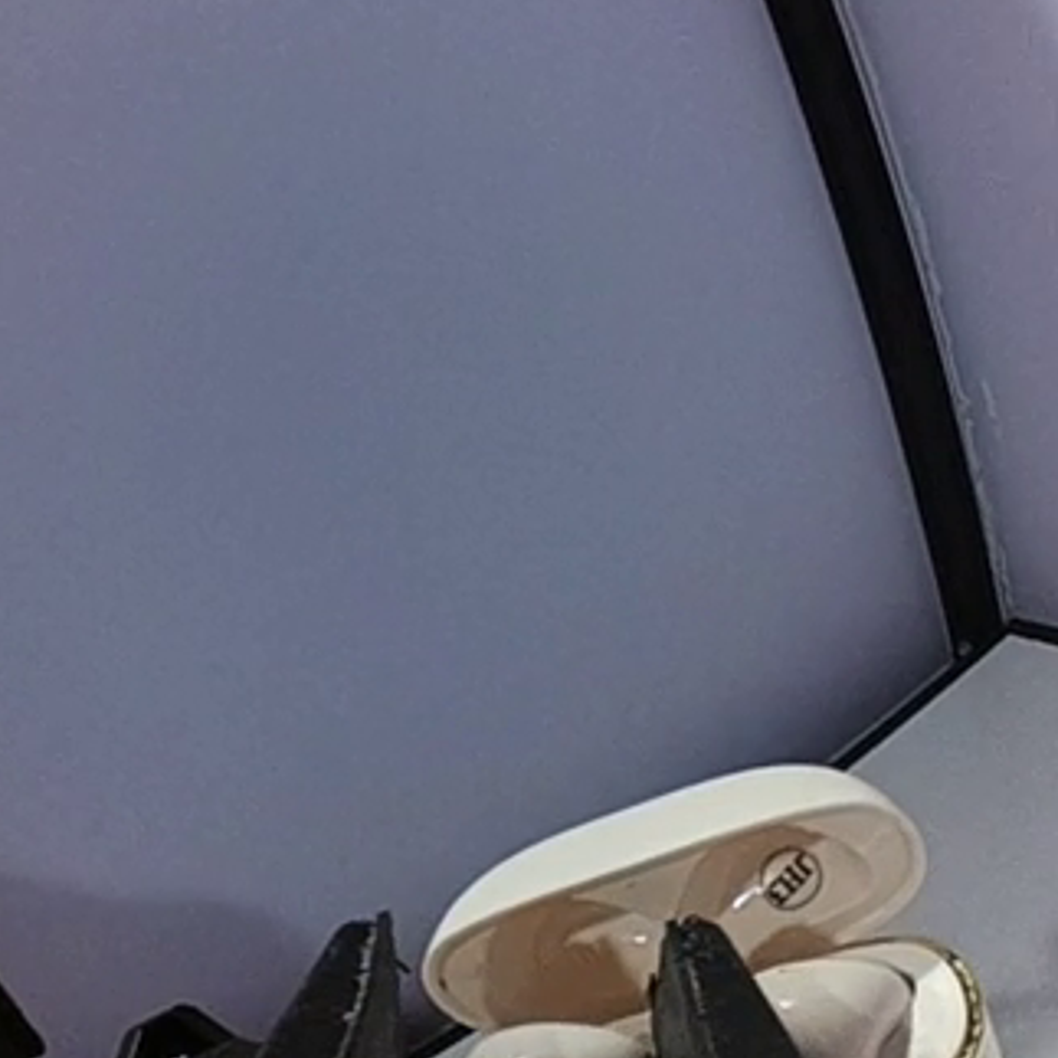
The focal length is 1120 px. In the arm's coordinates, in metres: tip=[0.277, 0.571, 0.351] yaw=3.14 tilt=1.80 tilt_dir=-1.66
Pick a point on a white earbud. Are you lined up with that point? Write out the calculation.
White earbud: pixel (840, 1007)
Where the gripper would land if it went straight down: (567, 1035)
Gap right in the image ~ 0.025 m
Gap up in the image ~ 0.000 m
Image right, in the arm's axes = (cos(yaw), sin(yaw)) = (cos(3.14), sin(3.14)) = (-1.000, 0.002)
Image up, in the arm's axes = (-sin(yaw), cos(yaw)) = (-0.002, -1.000)
Move = gap right * image right + gap up * image up = 0.025 * (-1.000, 0.002) + 0.000 * (-0.002, -1.000) = (-0.025, 0.000) m
New position = tip + move = (0.277, 0.571) + (-0.025, 0.000) = (0.252, 0.571) m
Distance to move = sqrt((-0.025)**2 + 0.000**2) = 0.025 m
Lined up (within 0.02 m)? 0.025 >= 0.02, so no
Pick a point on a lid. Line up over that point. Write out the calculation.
Lid: pixel (791, 856)
Where the gripper would land if it went straight down: (567, 1035)
Gap right in the image ~ 0.025 m
Gap up in the image ~ 0.010 m
Image right, in the arm's axes = (cos(yaw), sin(yaw)) = (cos(3.14), sin(3.14)) = (-1.000, 0.002)
Image up, in the arm's axes = (-sin(yaw), cos(yaw)) = (-0.002, -1.000)
Move = gap right * image right + gap up * image up = 0.025 * (-1.000, 0.002) + 0.010 * (-0.002, -1.000) = (-0.025, -0.010) m
New position = tip + move = (0.277, 0.571) + (-0.025, -0.010) = (0.252, 0.561) m
Distance to move = sqrt((-0.025)**2 + (-0.010)**2) = 0.027 m
Lined up already (within 0.02 m)? 0.027 >= 0.02, so no
